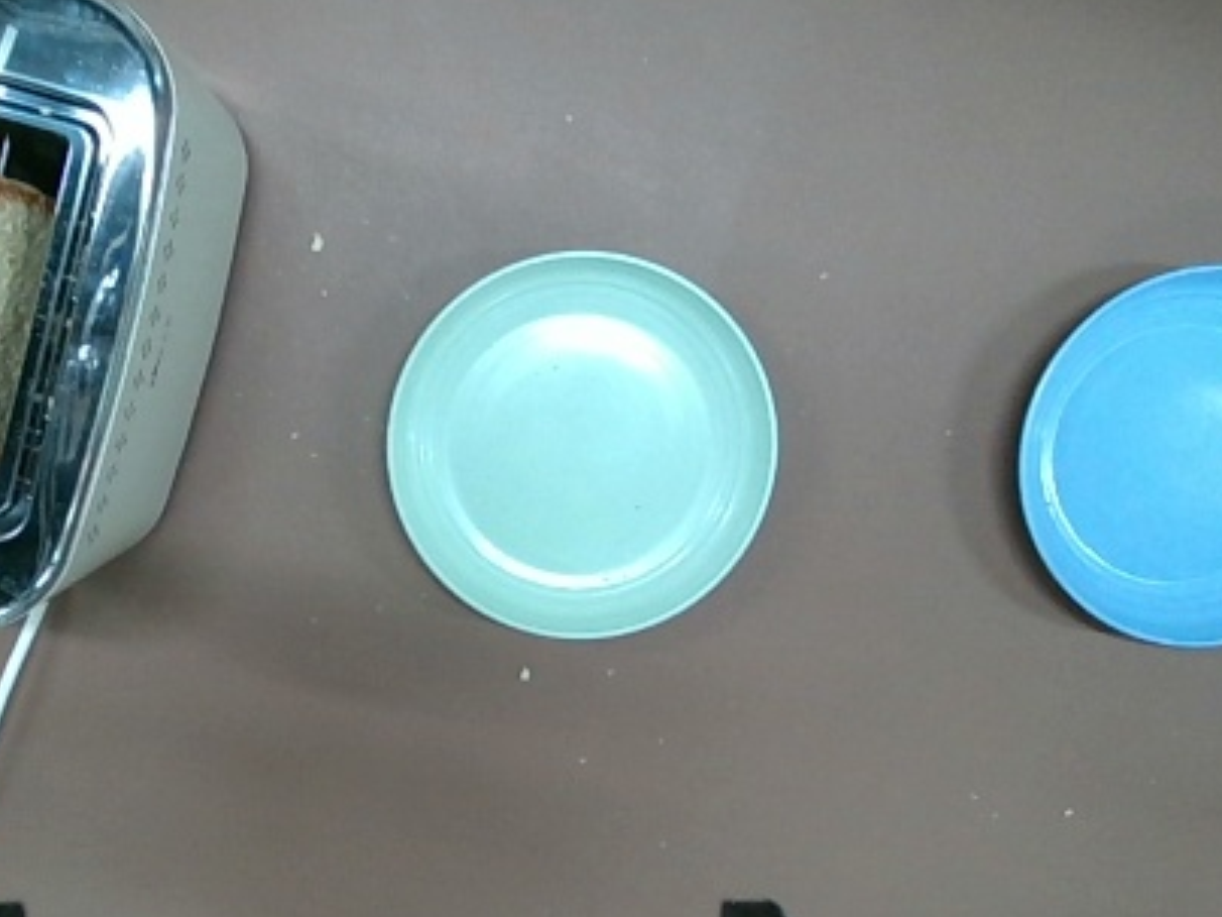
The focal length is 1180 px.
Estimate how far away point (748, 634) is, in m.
0.634
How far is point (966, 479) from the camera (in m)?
0.624
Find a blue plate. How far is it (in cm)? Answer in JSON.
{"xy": [1211, 452], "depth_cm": 61.1}
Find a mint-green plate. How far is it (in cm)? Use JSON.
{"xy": [585, 416], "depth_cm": 61.2}
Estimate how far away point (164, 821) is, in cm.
64.5
